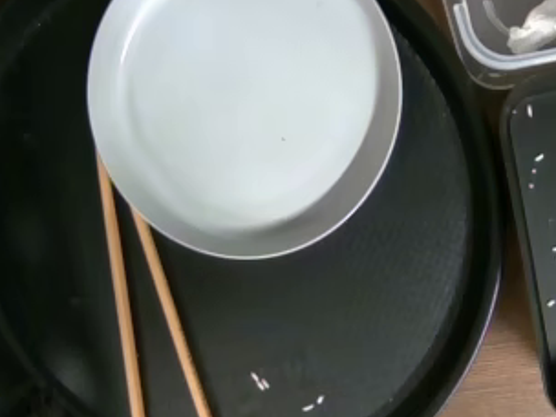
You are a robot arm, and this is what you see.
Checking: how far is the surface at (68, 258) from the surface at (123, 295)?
4.6 cm.

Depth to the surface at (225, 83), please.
36.2 cm.

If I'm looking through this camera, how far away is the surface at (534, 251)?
32.7 cm.

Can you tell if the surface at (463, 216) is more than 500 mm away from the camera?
Nope.

